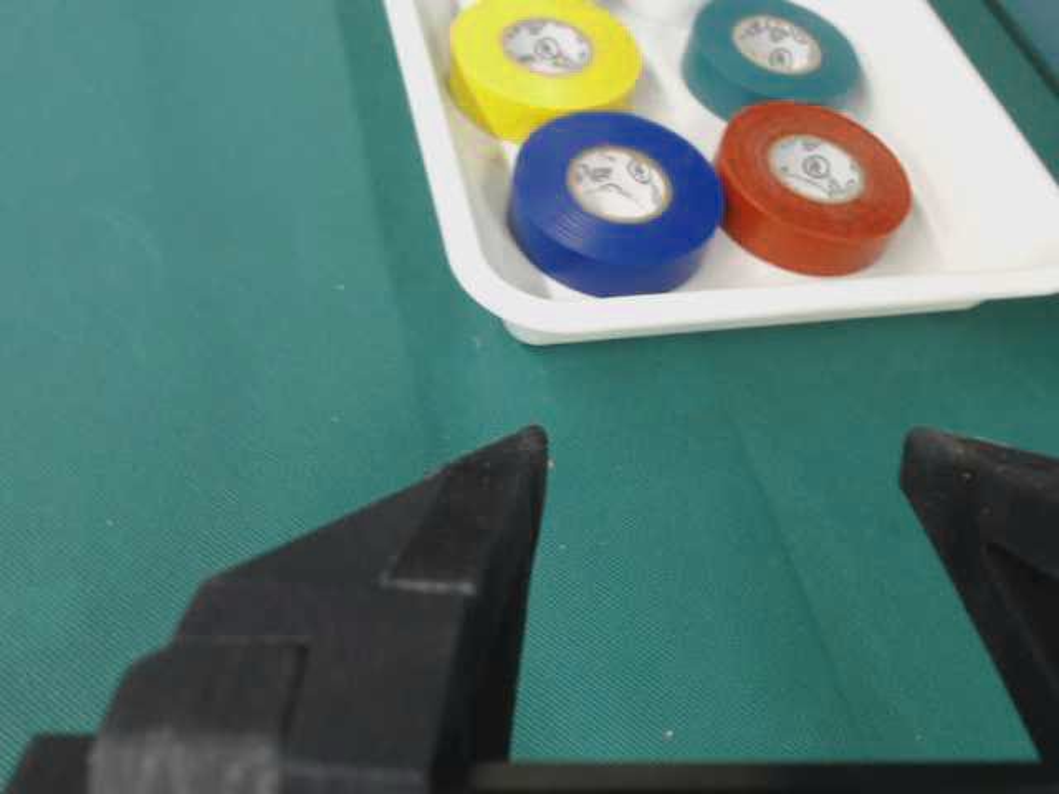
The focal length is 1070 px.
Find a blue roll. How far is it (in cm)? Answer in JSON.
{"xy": [616, 199], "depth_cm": 37.0}
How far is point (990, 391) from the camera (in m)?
0.377
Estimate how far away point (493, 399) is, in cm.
34.1
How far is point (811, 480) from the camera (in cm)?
34.1
